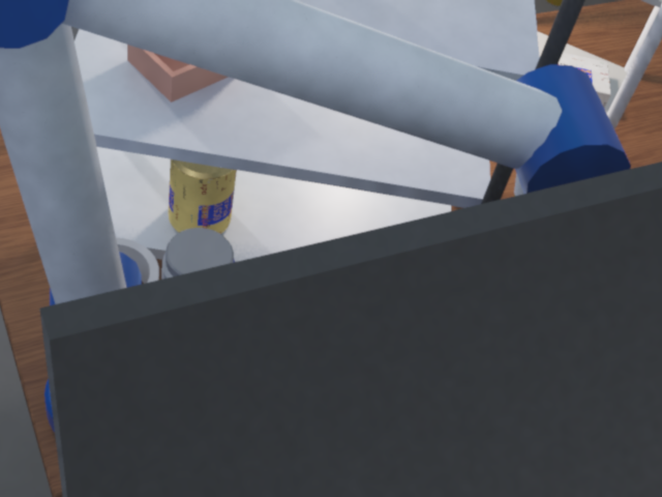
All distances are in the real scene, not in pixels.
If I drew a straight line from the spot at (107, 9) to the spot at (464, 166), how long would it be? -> That's roughly 536 millimeters.
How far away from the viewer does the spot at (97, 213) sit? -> Maybe 747 millimeters.
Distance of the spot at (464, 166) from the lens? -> Roughly 1042 millimeters.
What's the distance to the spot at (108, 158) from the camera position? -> Maybe 1195 millimeters.
